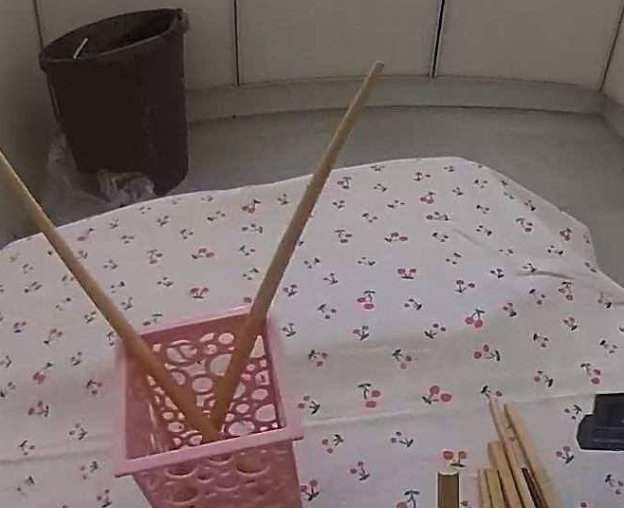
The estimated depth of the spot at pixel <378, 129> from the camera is 120.0 centimeters.
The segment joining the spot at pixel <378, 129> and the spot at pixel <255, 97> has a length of 26.8 centimeters.
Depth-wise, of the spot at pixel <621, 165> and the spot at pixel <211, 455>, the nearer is the spot at pixel <211, 455>.
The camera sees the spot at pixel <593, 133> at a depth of 122.2 centimeters.
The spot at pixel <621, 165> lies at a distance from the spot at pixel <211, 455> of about 116.0 centimeters.
